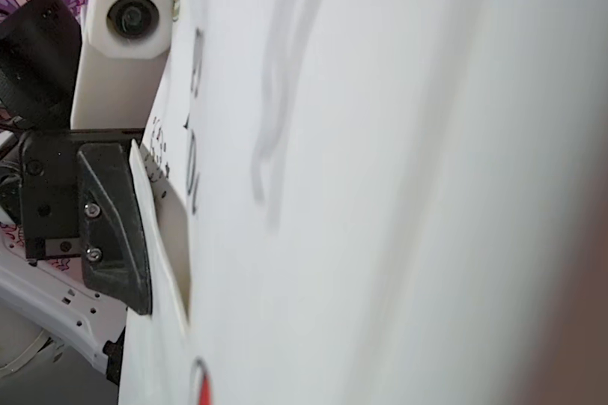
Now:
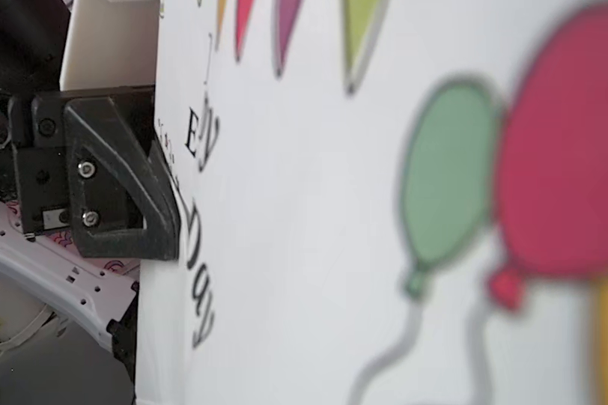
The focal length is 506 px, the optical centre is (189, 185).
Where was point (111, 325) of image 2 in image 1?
[107, 346]
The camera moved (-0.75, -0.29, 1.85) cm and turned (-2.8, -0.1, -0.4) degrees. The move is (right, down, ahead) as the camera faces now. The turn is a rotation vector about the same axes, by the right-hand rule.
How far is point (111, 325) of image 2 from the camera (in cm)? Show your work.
In image 1: (107, 346)
Lens distortion: small, but non-square pixels can throw off triangulation
Depth ≈ 49.8 cm
